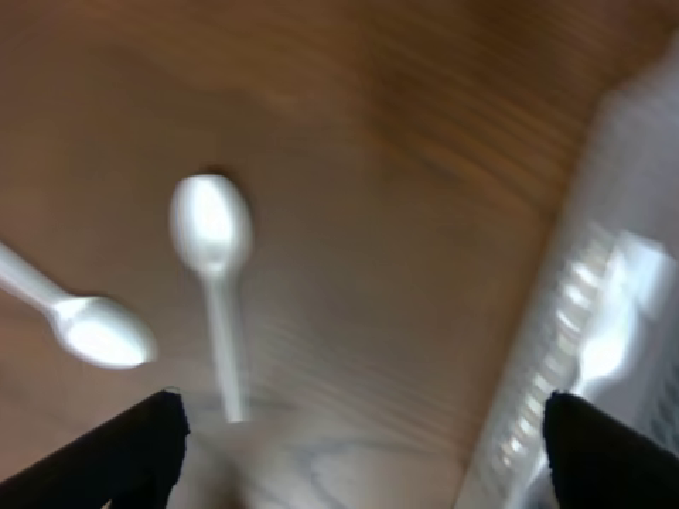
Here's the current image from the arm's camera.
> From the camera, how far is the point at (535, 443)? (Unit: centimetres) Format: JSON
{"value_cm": 31.8}
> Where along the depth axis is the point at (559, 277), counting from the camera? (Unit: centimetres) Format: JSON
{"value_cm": 30.8}
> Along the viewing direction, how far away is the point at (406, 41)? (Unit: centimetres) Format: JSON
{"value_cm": 29.7}
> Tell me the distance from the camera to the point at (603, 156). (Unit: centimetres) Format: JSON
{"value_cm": 30.2}
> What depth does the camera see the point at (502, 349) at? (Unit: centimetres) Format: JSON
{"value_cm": 31.4}
